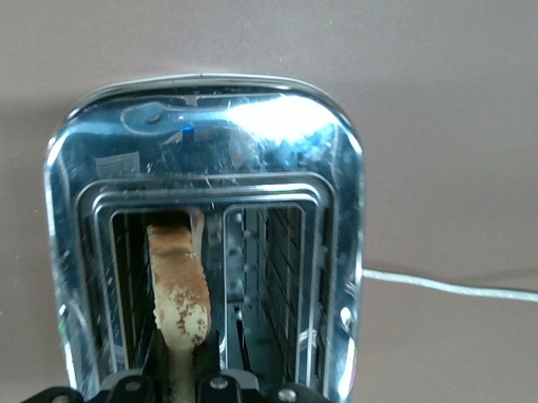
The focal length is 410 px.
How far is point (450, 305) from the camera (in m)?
0.417
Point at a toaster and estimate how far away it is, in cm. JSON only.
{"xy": [250, 159], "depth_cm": 18.0}
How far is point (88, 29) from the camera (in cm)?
33.3
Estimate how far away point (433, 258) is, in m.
0.402
